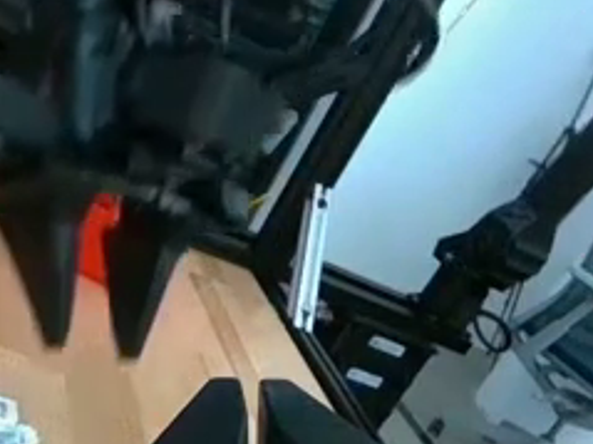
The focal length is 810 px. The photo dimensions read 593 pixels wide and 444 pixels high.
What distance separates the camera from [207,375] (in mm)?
576

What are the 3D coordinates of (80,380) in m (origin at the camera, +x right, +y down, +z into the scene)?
(-0.133, 0.098, 0.477)

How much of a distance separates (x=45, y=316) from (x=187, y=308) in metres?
0.35

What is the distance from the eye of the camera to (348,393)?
65.6 cm

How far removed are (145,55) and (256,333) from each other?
392mm

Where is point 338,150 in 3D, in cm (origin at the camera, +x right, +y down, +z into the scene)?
(3.5, -6.5, 76.5)

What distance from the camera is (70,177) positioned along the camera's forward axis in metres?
0.34

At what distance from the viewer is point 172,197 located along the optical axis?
0.38 meters

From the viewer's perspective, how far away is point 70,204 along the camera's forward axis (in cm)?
33.7

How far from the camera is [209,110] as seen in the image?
35.0 centimetres

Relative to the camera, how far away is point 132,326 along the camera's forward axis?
36.5cm

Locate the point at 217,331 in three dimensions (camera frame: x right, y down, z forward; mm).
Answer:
(-68, 92, 669)

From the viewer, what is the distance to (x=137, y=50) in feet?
1.18

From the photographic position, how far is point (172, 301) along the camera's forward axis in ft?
2.21
